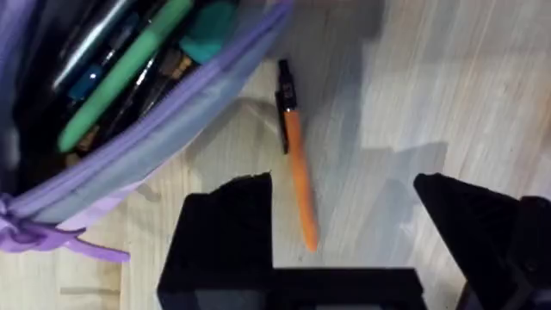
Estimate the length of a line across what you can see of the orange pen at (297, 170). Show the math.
True size ≈ 14.5 cm
Edge pixels: (279, 61), (312, 251)
Size in the image = √((312 - 279)² + (251 - 61)²) = 193 px
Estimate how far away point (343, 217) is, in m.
0.25
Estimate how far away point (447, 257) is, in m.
0.27
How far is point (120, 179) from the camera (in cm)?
13.7
